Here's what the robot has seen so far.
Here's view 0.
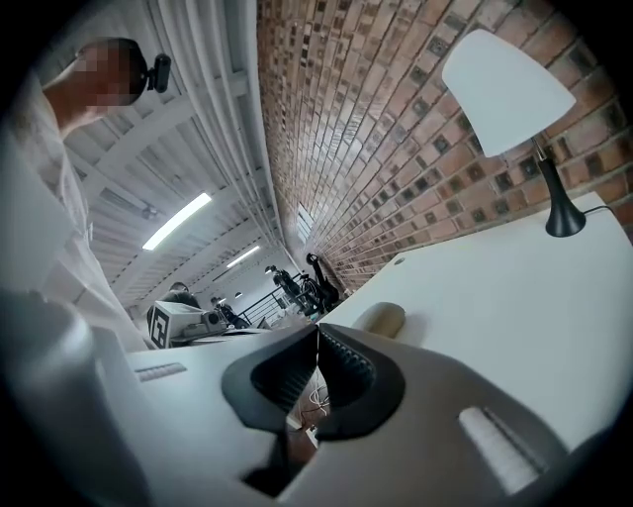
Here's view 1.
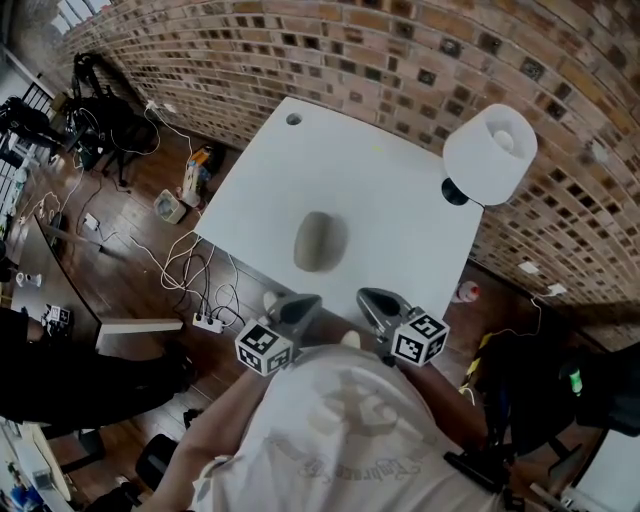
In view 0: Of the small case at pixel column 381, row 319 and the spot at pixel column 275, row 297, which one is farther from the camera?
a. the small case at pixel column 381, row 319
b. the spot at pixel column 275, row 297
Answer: b
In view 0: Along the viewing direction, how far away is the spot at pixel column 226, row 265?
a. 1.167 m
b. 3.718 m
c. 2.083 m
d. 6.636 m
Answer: b
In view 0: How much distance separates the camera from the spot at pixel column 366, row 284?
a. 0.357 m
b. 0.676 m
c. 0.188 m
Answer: b
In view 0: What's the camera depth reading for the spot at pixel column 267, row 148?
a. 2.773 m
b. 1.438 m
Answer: b
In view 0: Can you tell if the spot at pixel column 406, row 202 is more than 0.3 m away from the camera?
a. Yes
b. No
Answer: a
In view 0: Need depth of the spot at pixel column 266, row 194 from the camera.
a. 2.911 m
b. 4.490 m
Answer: a
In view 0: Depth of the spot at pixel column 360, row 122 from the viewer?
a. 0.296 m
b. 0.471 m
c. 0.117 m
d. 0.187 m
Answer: b
